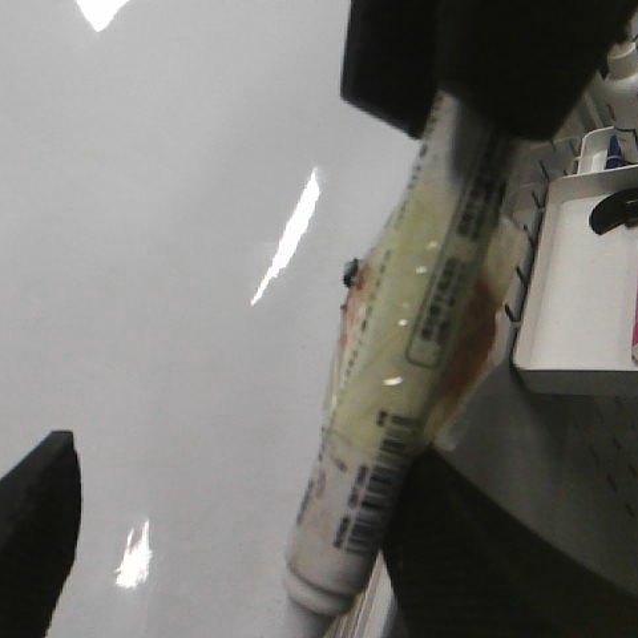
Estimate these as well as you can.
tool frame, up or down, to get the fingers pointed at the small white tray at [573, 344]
down

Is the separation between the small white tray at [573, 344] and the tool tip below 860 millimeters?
yep

